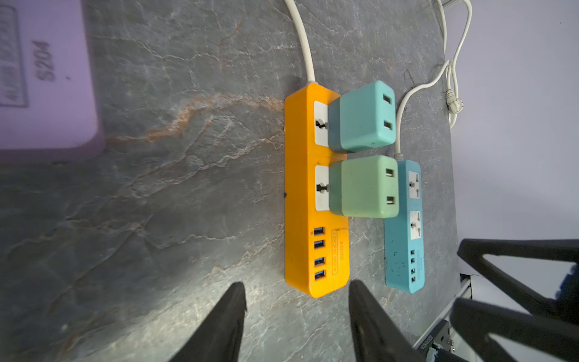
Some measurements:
| Image up/down needed from the tool axis for the teal plug @ (364, 115) | Up |
| side offset from the jaws to the teal plug @ (364, 115) | Right: 5.2 centimeters |
| left/right shift for the green plug @ (365, 187) | Right: 5.2 centimeters |
| left-right and up-down from the gripper's centerline to the orange power strip | Right: 0.8 centimeters, then up: 0.8 centimeters |
| the teal plug @ (364, 115) camera range | 14.6 centimeters |
| forward fingertip travel left to the green plug @ (365, 187) | 6.3 centimeters |
| tool tip to the orange power strip along axis | 8.1 centimeters |
